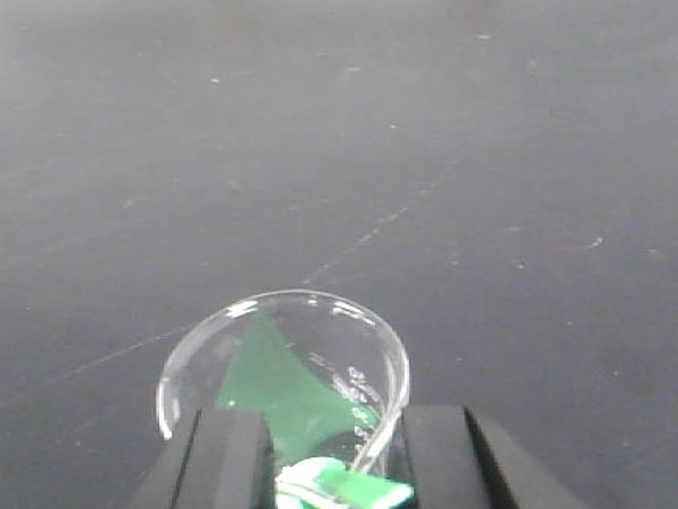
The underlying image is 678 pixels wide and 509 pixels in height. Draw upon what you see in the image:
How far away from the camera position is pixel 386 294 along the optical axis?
257mm

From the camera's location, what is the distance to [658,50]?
1.211 feet

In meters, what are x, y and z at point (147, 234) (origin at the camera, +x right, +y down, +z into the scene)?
(-0.072, -0.007, 0.293)

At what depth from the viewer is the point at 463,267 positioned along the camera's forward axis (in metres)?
0.264

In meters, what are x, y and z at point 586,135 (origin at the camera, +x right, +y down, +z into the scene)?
(0.101, -0.049, 0.320)

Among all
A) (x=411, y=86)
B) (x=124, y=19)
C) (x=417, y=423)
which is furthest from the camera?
(x=124, y=19)

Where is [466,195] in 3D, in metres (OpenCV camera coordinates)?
(0.048, -0.022, 0.295)

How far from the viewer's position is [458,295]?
0.254m

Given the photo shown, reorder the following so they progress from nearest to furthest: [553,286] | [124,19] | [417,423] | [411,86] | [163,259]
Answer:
[417,423], [553,286], [163,259], [411,86], [124,19]

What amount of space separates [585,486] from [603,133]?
0.550 ft

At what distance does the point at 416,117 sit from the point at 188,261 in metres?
0.125

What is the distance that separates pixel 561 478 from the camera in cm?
20.9

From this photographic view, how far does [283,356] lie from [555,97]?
21.9 cm

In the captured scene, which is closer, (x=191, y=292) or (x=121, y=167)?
(x=191, y=292)

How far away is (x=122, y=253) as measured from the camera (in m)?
0.285

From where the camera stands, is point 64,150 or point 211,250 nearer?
point 211,250

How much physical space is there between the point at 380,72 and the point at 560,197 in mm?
126

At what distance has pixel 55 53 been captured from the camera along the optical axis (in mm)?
422

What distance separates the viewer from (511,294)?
0.253 meters

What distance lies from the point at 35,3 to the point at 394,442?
1.491 feet

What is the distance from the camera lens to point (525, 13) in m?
0.414

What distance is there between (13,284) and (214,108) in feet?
0.427

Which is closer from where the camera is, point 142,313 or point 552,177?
point 142,313
